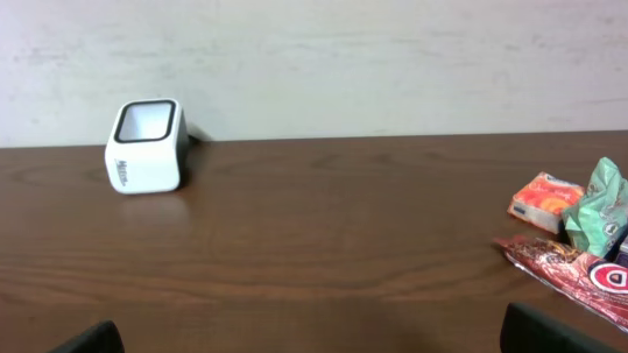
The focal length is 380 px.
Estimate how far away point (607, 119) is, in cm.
56.8
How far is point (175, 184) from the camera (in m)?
0.474
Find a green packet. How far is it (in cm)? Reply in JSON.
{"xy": [598, 219], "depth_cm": 33.0}
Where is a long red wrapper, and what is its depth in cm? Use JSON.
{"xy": [600, 284], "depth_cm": 29.8}
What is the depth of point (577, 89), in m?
0.546
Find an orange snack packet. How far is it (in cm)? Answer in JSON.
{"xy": [549, 193], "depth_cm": 39.1}
